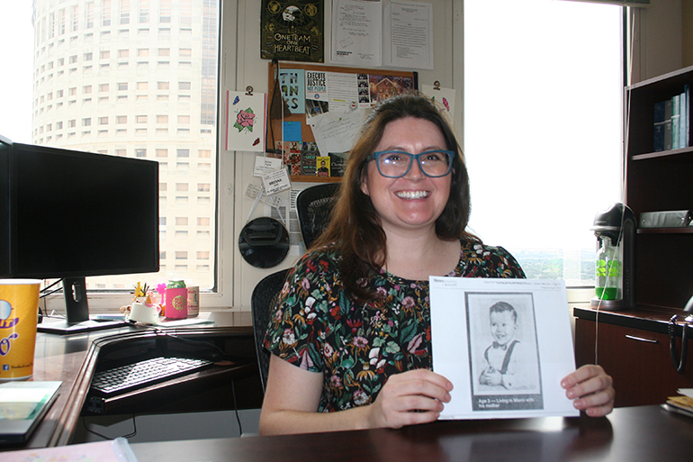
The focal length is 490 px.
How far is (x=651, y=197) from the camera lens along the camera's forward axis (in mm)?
2277

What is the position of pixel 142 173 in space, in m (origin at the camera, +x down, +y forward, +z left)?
(-0.20, 1.73, 0.73)

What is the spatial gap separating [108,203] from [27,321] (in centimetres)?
83

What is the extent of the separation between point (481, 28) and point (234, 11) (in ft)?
3.89

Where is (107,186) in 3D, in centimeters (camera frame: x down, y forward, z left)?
(-15, 163, 80)

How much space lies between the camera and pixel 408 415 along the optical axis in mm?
714

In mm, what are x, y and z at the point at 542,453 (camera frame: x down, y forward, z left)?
(273, 597, -241)

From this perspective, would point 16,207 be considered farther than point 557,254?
No

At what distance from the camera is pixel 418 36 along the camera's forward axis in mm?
2254

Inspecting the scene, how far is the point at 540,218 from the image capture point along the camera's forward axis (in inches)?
95.8

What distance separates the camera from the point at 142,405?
1.22m

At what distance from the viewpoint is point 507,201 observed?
2.39 meters

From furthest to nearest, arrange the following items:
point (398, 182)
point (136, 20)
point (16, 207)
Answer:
point (136, 20)
point (16, 207)
point (398, 182)

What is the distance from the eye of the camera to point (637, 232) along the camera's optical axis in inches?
86.5

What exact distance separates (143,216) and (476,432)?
1447 millimetres

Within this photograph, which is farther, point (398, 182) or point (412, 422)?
point (398, 182)

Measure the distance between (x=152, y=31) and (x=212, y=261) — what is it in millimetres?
1016

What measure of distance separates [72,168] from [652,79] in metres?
2.31

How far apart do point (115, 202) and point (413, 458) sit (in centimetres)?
143

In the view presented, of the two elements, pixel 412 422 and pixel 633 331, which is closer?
pixel 412 422

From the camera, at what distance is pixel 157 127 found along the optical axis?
207 centimetres

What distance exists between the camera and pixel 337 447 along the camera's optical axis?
1.96ft

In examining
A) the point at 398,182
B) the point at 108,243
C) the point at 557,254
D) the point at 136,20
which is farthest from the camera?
the point at 557,254
